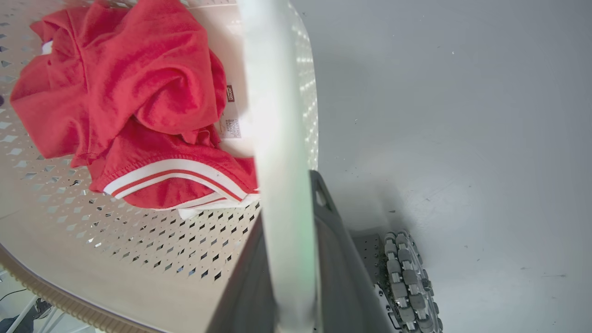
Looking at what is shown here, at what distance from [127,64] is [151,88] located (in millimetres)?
27

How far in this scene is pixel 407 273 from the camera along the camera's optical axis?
1.261 ft

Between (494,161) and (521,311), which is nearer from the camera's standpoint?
(494,161)

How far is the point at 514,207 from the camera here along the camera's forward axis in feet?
1.331

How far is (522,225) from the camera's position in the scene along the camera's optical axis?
0.410 metres

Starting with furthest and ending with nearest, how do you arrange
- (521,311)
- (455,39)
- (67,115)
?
(521,311) → (455,39) → (67,115)

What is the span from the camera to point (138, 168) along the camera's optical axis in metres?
0.195

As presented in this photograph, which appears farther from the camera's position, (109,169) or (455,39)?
(455,39)

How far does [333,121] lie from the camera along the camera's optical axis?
46.5 centimetres

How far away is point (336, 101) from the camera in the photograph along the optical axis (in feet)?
1.476

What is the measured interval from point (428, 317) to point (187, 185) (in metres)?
0.406

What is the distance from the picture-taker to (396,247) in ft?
1.468

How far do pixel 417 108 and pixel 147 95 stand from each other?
0.415 meters

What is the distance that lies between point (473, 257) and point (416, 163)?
240 mm

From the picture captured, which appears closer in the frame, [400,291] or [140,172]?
[140,172]

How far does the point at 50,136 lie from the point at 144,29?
0.127m

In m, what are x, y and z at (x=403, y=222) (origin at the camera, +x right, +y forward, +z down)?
(0.234, 0.478, 0.127)

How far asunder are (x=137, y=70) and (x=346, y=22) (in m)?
0.362

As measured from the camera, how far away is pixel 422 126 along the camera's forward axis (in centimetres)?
41.5

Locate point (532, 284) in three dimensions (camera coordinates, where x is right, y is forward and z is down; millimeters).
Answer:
(499, 439, 255)

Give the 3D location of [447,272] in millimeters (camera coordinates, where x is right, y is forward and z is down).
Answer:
(337, 484, 241)

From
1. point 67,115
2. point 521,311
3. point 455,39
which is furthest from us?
point 521,311

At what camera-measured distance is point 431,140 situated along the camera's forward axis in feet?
1.367
